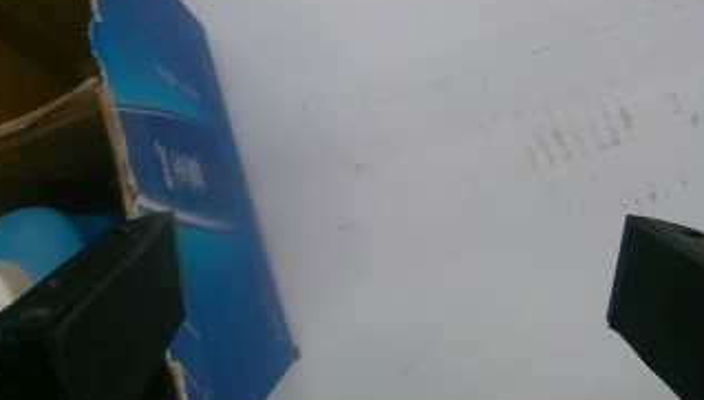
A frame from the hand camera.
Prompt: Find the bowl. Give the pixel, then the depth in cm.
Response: bowl not visible

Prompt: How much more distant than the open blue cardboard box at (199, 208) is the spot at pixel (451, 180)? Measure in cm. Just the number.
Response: 9.2

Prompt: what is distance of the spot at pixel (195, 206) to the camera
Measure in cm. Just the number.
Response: 21.6

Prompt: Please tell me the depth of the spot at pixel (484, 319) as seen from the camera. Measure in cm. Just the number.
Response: 31.1

